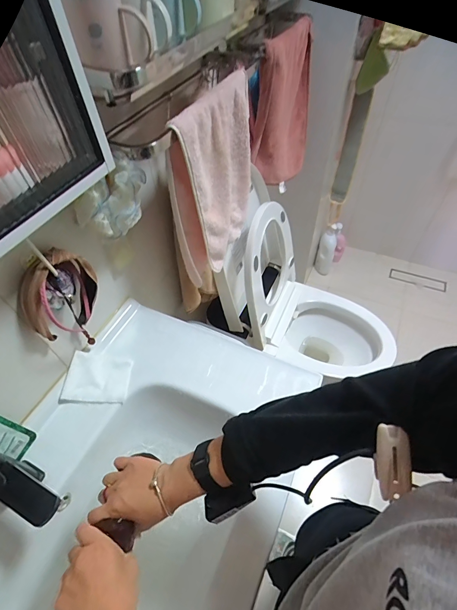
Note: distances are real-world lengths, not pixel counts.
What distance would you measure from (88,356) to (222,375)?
280 millimetres

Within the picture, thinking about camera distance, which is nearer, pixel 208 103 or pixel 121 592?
pixel 121 592

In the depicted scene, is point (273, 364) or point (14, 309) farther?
point (273, 364)

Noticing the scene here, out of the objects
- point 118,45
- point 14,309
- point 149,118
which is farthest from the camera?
point 149,118

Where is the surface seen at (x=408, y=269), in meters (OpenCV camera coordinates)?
(1.123, -0.219, 2.000)

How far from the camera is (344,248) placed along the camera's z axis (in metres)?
1.947

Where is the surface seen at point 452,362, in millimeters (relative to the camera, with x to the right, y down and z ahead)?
(163, 42, 233)

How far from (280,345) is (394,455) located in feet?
2.832

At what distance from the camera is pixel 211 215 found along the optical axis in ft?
2.182

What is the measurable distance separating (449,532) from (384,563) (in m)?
0.049

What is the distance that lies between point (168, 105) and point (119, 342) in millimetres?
486

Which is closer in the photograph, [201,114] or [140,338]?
[201,114]

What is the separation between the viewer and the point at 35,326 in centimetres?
52.7

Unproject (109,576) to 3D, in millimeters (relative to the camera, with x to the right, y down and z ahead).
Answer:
(-130, 295, 349)

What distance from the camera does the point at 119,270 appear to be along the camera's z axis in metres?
0.697

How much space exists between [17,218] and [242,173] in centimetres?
52.2

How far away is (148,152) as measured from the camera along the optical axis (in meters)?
0.487

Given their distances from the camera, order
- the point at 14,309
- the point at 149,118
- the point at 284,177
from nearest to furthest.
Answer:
the point at 14,309 < the point at 149,118 < the point at 284,177

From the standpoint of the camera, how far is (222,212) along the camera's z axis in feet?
2.256

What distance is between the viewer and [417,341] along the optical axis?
5.874 ft

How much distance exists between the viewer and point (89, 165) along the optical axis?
1.372ft

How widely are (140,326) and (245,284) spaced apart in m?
0.338

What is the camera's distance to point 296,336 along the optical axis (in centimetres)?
135.3
